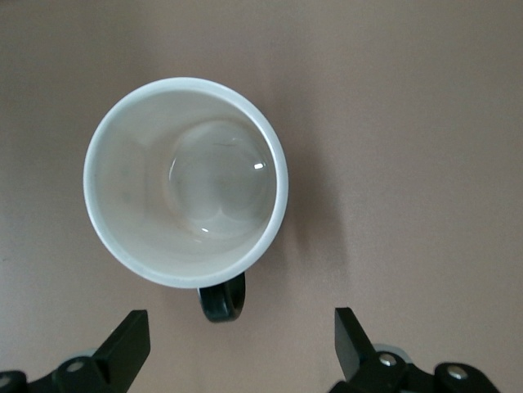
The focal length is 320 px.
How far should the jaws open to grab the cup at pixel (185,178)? roughly 9.4 centimeters
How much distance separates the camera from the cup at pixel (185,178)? roughly 22.8 centimeters
